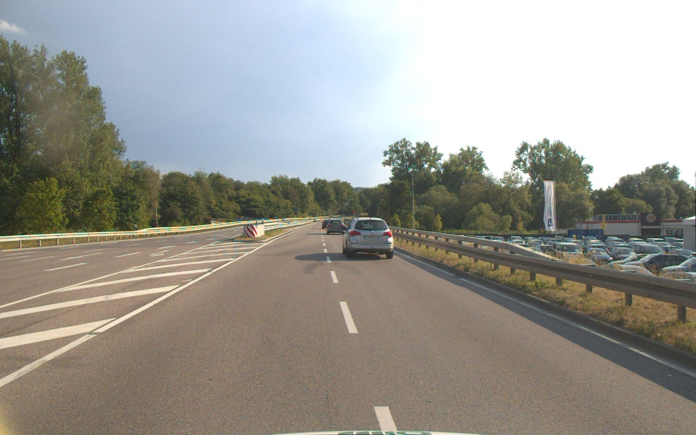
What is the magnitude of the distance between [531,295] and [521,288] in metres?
0.86

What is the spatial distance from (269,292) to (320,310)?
2.56m

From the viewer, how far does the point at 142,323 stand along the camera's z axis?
8.41 meters

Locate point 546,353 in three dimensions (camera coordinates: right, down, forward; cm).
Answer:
(224, 155, 677)

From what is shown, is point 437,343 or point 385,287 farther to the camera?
point 385,287

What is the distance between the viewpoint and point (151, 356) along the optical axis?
6.44 meters

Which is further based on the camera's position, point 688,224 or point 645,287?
point 688,224

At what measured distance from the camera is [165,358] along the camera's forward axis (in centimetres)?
633

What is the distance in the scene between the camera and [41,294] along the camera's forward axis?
1185 centimetres

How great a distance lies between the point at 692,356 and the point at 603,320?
205 cm

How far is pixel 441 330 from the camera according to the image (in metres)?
8.10

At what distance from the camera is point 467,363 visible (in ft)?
20.6

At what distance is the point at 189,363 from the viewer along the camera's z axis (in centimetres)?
616

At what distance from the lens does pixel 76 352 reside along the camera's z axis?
260 inches

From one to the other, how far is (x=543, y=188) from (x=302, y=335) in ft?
146

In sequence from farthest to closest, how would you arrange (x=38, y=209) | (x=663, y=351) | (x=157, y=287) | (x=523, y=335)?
(x=38, y=209), (x=157, y=287), (x=523, y=335), (x=663, y=351)

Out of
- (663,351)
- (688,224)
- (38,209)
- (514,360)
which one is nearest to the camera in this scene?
(514,360)

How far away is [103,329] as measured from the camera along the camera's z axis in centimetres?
785

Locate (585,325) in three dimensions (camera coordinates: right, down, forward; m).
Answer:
(3.40, 1.56, 8.59)

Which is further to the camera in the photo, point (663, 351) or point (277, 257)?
point (277, 257)

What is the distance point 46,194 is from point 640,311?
69928 millimetres

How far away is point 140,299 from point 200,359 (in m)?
4.82

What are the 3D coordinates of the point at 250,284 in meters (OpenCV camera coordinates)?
(-2.35, 1.52, 13.30)
